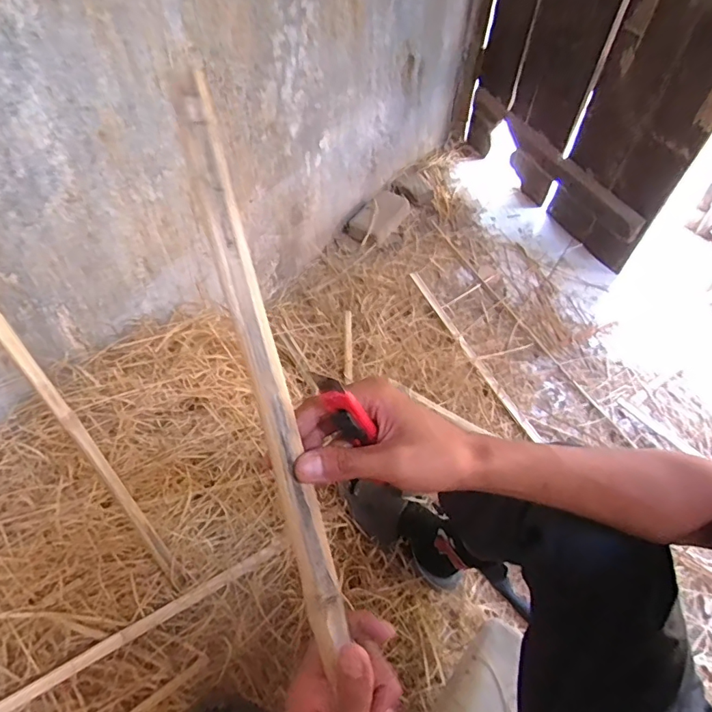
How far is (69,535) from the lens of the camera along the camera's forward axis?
0.763m

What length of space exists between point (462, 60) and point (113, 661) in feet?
5.832

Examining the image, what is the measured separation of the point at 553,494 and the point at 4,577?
2.640 ft

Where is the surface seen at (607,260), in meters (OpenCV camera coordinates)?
(0.770, -0.291, 1.480)

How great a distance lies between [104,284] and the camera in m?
0.848

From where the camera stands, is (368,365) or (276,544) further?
(368,365)

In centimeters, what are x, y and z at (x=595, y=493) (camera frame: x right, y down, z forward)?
(18.6, 10.6, 37.6)

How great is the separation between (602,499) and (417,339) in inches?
33.50

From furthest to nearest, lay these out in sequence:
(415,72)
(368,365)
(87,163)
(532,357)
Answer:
(415,72), (532,357), (368,365), (87,163)

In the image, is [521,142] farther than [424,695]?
Yes

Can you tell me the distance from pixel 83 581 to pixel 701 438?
1259 millimetres

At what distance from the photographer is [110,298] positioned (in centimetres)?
87.4

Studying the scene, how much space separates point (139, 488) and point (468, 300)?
3.059 feet

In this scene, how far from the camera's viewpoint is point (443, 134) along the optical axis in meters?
1.697

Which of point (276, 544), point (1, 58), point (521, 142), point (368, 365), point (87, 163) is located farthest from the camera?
point (521, 142)

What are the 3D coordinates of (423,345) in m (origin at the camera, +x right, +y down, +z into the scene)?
(0.169, -0.026, 1.206)

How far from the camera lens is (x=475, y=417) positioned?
3.436ft

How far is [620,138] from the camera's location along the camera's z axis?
120.1 centimetres

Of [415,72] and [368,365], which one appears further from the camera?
[415,72]

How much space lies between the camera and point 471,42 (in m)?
1.525

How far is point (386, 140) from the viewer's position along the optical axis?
1427 mm

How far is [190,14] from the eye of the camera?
74.2cm

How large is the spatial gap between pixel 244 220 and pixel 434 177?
2.567 feet
